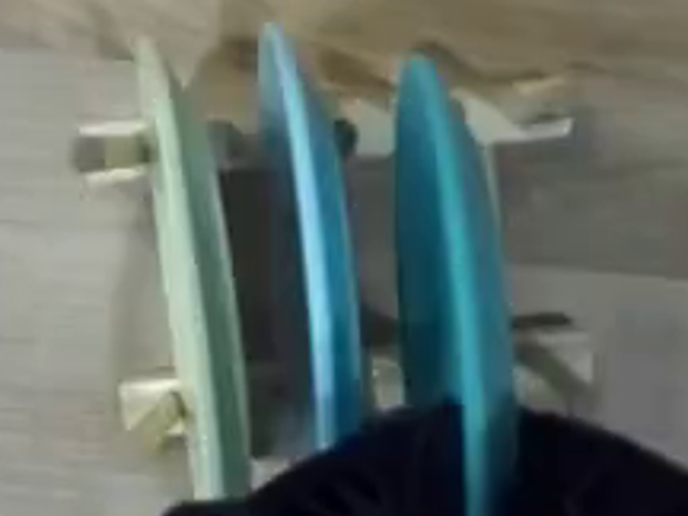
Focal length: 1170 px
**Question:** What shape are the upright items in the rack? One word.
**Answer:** Round

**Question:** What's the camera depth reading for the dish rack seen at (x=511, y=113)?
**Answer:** about 306 millimeters

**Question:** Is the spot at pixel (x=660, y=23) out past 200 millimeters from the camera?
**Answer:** yes

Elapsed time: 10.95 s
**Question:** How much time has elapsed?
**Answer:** 10.95 s

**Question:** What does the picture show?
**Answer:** A pale rack holds three upright plate-like discs in green, blue and teal, seen from above on a light wood-look surface.

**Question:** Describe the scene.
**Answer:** Three plate-like discs stand upright side by side in a pale rack on a light wood-look surface. From left to right they are pale green, blue and teal. A dark, blurry shape covers part of the bottom edge of the view.

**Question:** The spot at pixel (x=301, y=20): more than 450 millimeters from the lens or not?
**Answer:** no

